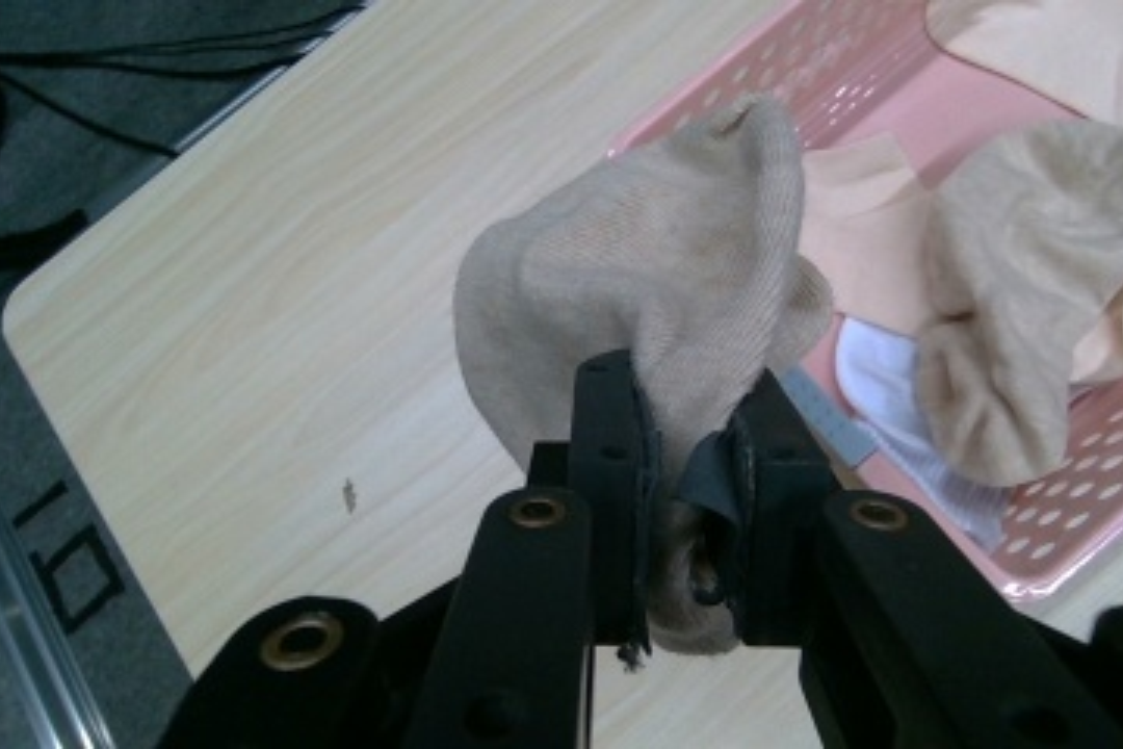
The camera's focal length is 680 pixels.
To grasp the beige sock at column 1046, row 207, the gripper must open about 7 centimetres.
In real life, the beige sock at column 1046, row 207 is about 15 centimetres long.
The vector from the beige sock at column 1046, row 207 to the small tan cloth at column 650, row 266 has a length of 24 centimetres.
